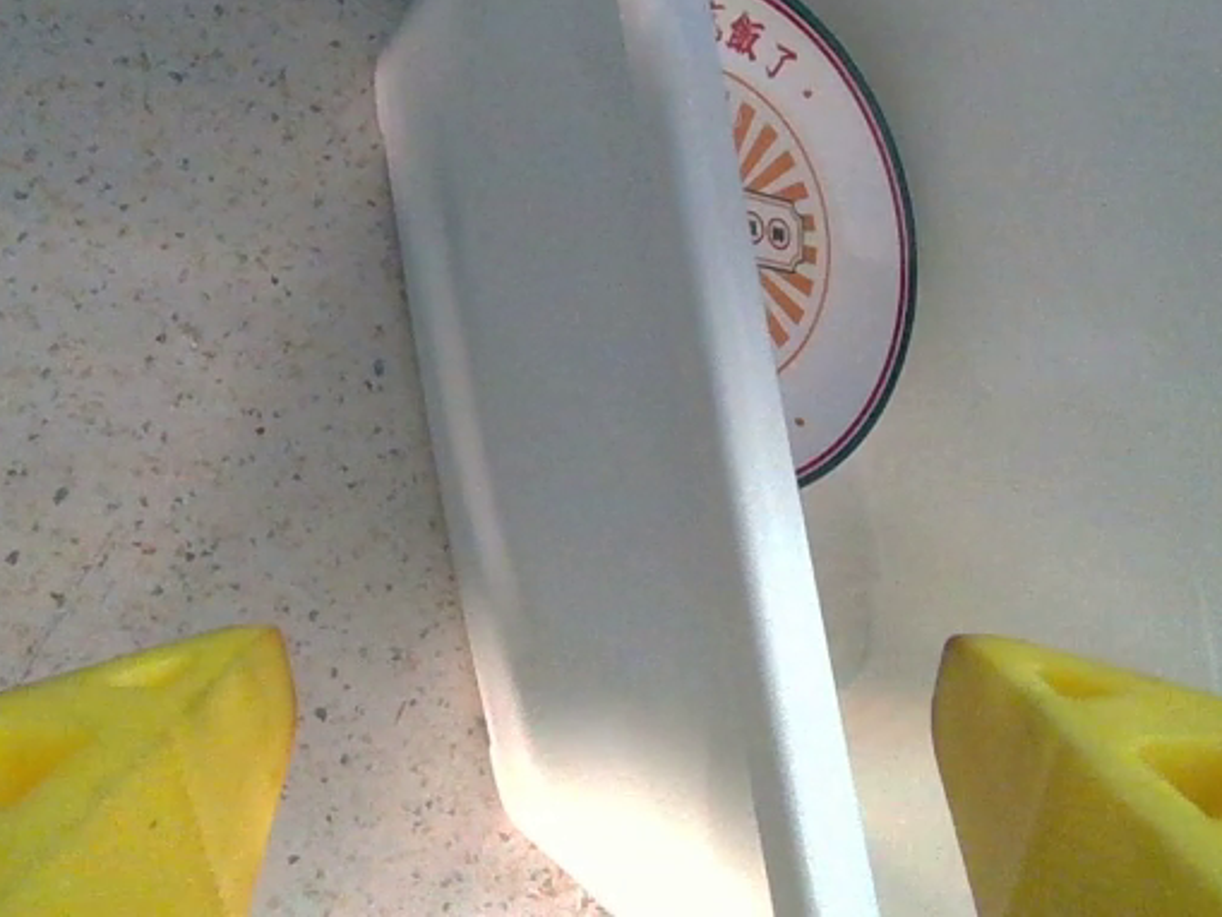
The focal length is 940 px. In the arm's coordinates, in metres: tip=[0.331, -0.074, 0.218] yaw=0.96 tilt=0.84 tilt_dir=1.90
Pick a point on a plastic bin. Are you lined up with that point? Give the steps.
Plastic bin: at (1112, 459)
Spot straight below the gripper: (214, 566)
Gap right in the picture ≈ 0.261 m
Gap up in the picture ≈ 0.034 m
Picture right, in the arm's axes = (cos(yaw), sin(yaw)) = (cos(0.96), sin(0.96)) = (0.574, 0.819)
Picture up, in the arm's axes = (-sin(yaw), cos(yaw)) = (-0.819, 0.574)
Move = gap right × picture right + gap up × picture up = 0.261 × (0.574, 0.819) + 0.034 × (-0.819, 0.574) = (0.122, 0.233) m
Goal = tip + move = (0.331, -0.074) + (0.122, 0.233) = (0.453, 0.159) m
Length of the move = √(0.122² + 0.233²) = 0.263 m
Lined up (within 0.02 m)? 0.263 ≥ 0.02, so no
